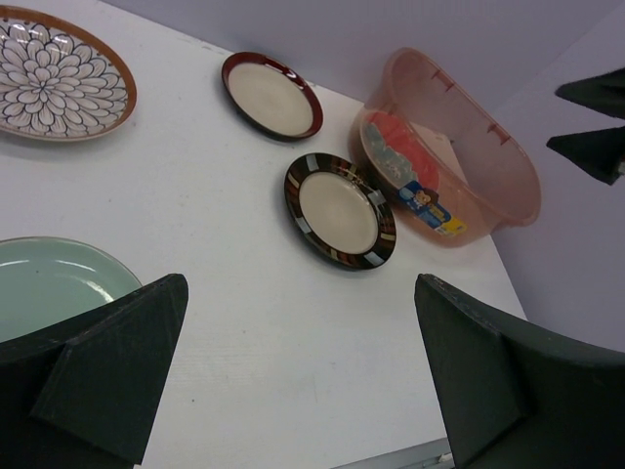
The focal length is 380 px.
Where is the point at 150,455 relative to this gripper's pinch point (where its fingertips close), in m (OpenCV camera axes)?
(-0.146, 0.183, 0.199)

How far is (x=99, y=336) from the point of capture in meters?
0.09

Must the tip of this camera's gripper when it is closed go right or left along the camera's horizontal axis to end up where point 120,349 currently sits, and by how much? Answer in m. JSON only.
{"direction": "left", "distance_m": 0.045}

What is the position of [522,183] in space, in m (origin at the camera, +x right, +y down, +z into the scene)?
(0.449, -0.121, 0.818)

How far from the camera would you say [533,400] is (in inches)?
2.79

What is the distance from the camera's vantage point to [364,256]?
0.61m

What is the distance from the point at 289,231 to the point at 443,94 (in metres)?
0.53

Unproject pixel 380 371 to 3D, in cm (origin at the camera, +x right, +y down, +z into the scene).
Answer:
(9.2, 18.6, 53.5)

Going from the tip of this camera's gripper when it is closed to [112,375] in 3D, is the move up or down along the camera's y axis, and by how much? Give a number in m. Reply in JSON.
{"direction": "down", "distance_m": 0.018}

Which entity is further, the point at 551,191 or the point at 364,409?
the point at 551,191

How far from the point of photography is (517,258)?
2.909 feet

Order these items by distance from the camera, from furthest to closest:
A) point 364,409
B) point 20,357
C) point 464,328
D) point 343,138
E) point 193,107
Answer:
point 343,138 > point 193,107 > point 364,409 > point 464,328 > point 20,357

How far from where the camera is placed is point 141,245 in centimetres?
43.7

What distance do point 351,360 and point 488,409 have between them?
1.463 ft

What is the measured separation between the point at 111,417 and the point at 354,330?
46.9 centimetres

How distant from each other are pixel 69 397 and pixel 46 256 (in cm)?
35.7

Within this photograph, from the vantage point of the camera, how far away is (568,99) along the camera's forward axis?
38.6 cm

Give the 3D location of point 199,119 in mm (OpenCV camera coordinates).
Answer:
(-175, -182, 578)

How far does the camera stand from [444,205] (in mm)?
656

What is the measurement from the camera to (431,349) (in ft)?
0.43

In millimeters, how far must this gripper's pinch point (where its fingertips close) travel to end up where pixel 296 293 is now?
377

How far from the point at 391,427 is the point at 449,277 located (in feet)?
1.07

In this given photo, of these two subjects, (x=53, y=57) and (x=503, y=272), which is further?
(x=503, y=272)

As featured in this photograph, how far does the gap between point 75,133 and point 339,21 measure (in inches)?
19.58

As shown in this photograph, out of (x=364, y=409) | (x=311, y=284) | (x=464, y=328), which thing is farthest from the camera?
(x=311, y=284)

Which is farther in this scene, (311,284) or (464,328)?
(311,284)

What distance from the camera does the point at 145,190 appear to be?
0.47 m
